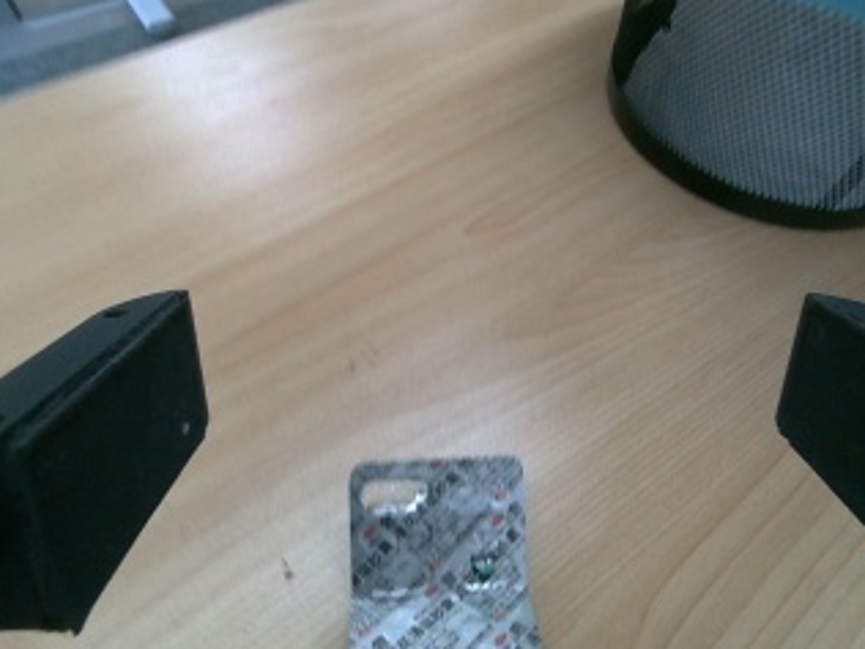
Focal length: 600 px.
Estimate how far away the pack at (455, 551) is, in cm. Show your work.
True size ~ 5.7 cm
Edges: (351, 551), (526, 551)
Apparent size = 526 - 351 = 175 px
Distance from the camera = focal length * true size / apparent size = 600 * 5.7 / 175 = 19.5 cm
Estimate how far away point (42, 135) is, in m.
0.30
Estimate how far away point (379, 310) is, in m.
0.25
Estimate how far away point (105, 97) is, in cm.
31.6
